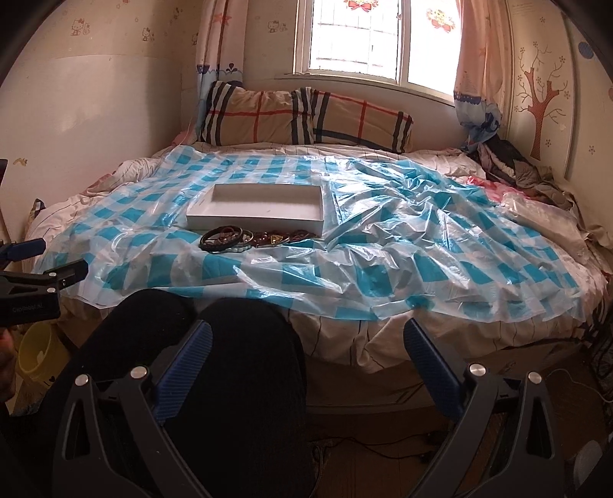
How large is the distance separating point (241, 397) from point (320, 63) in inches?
69.35

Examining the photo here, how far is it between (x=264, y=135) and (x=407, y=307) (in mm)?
1142

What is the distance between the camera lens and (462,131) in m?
1.157

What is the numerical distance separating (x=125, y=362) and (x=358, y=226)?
44.1 centimetres

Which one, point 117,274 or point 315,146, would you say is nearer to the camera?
point 117,274

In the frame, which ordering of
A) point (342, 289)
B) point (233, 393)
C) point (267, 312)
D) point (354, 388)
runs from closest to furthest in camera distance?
point (233, 393) < point (267, 312) < point (342, 289) < point (354, 388)

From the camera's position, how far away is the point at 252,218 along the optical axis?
0.447 metres

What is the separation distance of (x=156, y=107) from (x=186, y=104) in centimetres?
28.3

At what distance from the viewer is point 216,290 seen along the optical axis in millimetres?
271

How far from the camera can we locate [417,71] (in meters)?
1.083

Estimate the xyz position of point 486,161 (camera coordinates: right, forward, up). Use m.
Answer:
(1.059, 1.015, 0.568)

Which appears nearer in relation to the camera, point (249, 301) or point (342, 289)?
point (249, 301)

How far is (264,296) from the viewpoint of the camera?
26.8 cm

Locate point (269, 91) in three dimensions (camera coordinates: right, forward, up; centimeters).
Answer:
(-21.7, 108.4, 93.6)

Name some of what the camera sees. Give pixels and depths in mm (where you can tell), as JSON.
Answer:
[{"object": "shallow white box", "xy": [256, 209], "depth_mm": 545}, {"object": "blue-checked plastic sheet", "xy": [422, 253], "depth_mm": 360}, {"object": "yellow bucket", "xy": [36, 356]}]

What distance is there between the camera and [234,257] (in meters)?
0.357

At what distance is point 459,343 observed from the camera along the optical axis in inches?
10.41

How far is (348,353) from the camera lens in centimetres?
27.8
